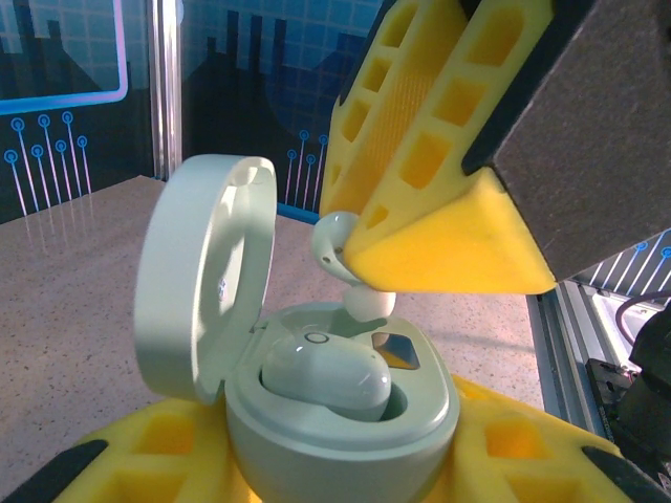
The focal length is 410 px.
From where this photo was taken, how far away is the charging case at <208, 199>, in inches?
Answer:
2.1 inches
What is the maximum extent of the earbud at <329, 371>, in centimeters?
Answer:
2.0 centimeters
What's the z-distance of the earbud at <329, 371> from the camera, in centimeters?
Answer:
6.1 centimeters
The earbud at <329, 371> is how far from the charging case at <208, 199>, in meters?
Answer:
0.030 meters
